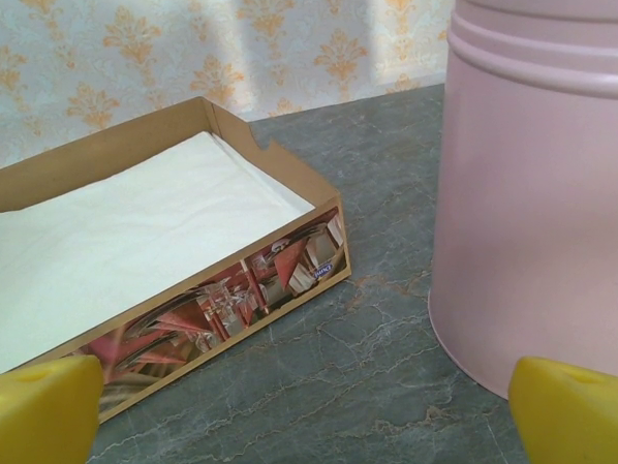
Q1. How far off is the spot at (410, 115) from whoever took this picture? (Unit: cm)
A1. It's 39.3 centimetres away.

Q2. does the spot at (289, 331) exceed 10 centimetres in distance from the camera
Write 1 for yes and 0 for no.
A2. 1

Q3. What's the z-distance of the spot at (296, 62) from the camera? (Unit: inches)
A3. It's 17.7 inches away.

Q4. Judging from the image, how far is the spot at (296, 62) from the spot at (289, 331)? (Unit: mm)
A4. That's roughly 335 millimetres.

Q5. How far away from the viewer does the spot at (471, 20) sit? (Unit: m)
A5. It's roughly 0.111 metres from the lens.

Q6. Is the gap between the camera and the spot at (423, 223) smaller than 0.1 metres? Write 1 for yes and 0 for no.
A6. 0

